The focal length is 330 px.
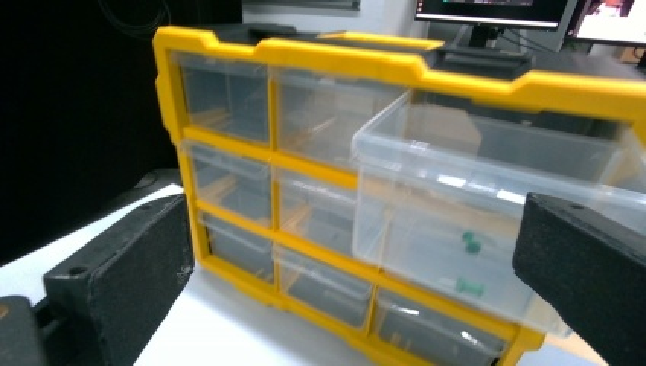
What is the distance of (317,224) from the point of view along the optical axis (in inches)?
13.11

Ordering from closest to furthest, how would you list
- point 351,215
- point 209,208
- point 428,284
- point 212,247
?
point 428,284 < point 351,215 < point 209,208 < point 212,247

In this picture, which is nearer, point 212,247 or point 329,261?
point 329,261

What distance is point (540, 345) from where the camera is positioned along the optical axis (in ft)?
0.835

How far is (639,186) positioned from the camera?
14.1cm

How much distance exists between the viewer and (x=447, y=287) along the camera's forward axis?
0.580ft

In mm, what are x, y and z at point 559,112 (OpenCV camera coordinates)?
(139, -41, 192)

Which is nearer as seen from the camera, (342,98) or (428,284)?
(428,284)

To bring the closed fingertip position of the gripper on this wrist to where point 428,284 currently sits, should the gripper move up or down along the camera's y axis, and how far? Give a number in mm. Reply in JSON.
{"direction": "down", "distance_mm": 49}

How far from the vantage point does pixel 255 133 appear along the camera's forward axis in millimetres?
324

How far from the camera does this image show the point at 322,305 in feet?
1.255

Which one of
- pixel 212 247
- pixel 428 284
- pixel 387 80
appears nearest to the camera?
pixel 428 284

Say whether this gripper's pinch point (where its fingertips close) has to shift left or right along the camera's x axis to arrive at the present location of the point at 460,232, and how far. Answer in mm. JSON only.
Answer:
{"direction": "right", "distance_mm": 58}

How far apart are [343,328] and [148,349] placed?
0.218 m

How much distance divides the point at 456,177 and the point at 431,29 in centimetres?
196.5

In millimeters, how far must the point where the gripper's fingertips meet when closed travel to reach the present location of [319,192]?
191

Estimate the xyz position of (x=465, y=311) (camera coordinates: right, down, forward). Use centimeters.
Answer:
(12.3, 11.0, 28.2)

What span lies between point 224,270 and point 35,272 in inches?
10.56

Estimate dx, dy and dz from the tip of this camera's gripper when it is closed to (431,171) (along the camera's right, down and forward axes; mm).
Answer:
(38, -11, 28)

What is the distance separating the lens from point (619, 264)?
64mm

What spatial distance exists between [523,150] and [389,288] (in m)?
0.178

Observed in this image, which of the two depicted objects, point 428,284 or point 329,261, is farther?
point 329,261

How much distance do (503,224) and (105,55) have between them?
1528mm

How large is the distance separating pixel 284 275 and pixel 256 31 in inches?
10.68

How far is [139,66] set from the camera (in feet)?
4.551

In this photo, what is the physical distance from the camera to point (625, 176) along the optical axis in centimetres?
15.5

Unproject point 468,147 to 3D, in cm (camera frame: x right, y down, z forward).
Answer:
(9.0, -2.2, 20.3)
